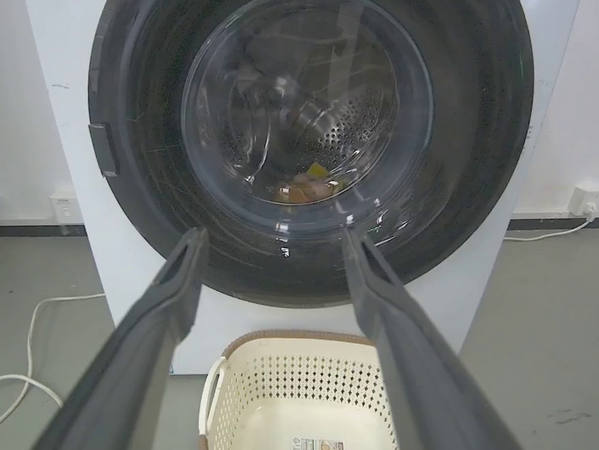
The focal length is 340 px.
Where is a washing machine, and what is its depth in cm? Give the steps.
Position in the image: (289, 108)
Edge pixels: (71, 174), (525, 174)
Apparent size = 525 - 71 = 454 px
Actual size ≈ 59.6 cm
Depth = focal length × actual size / apparent size = 340 × 59.6 / 454 = 44.6 cm
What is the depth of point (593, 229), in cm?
111.8
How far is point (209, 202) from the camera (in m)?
0.460
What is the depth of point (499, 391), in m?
0.624
